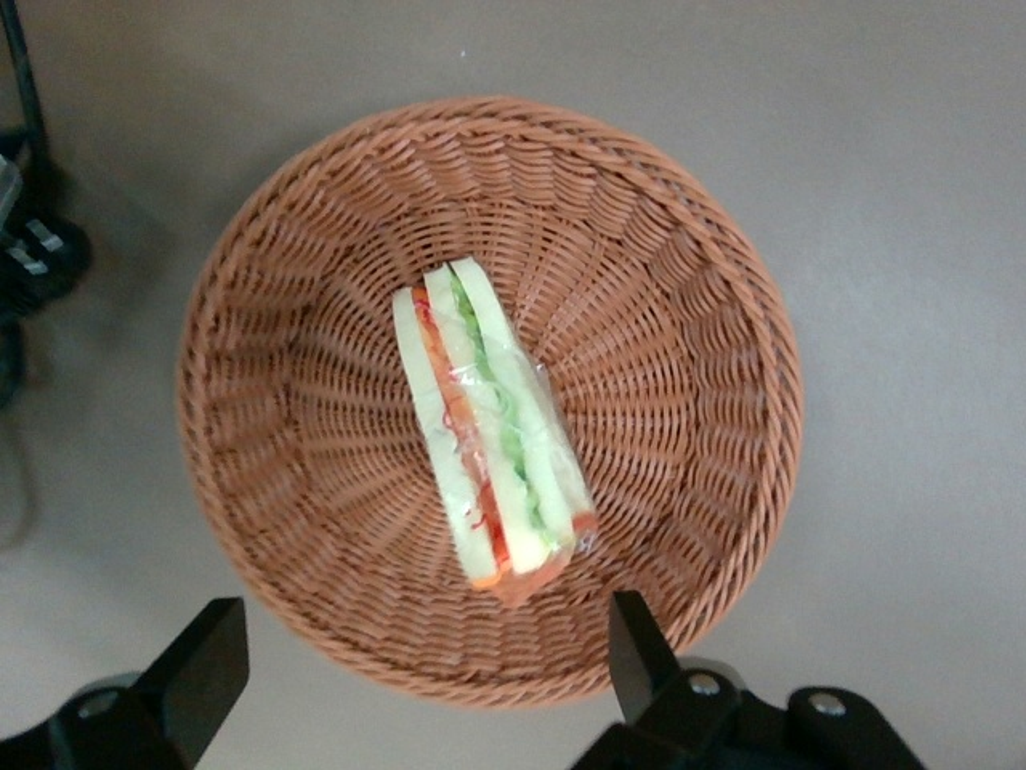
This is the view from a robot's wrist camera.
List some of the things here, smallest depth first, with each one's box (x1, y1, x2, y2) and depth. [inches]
1. wrapped sandwich: [393, 258, 596, 606], 8.7 in
2. brown wicker basket: [178, 98, 802, 706], 12.2 in

